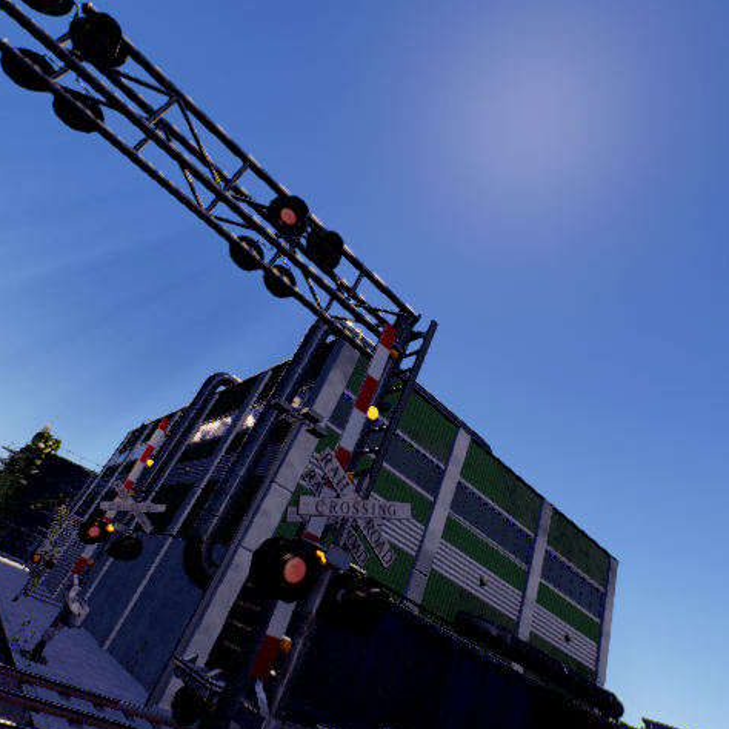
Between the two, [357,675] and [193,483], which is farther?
[193,483]

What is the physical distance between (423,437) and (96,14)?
20382mm

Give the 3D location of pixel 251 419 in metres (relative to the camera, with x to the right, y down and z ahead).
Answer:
(-5.95, 3.02, 26.65)

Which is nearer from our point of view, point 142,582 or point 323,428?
point 323,428

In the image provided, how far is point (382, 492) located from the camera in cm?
2196

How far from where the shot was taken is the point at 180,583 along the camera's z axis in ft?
65.1

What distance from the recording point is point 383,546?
283 inches

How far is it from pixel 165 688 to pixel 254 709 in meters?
12.2

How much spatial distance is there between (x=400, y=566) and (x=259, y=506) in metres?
7.44

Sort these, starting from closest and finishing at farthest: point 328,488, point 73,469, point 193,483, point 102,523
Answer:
point 328,488 → point 102,523 → point 193,483 → point 73,469

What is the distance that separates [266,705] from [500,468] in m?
23.3

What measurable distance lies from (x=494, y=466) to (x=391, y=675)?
574 inches

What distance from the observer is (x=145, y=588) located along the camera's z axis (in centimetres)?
2240

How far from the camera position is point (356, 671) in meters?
13.7

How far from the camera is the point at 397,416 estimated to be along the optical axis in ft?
30.5

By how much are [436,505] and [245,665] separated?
17.5m

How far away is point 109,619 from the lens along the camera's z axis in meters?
23.3

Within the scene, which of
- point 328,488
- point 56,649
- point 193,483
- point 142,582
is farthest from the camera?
point 193,483

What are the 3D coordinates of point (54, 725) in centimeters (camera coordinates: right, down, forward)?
(-591, 696, 974)

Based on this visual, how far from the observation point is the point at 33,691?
1120cm

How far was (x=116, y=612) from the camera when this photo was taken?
22578 millimetres

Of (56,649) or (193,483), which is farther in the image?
(193,483)

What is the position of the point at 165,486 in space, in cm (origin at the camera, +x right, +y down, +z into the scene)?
(-1196, 753, 3050)
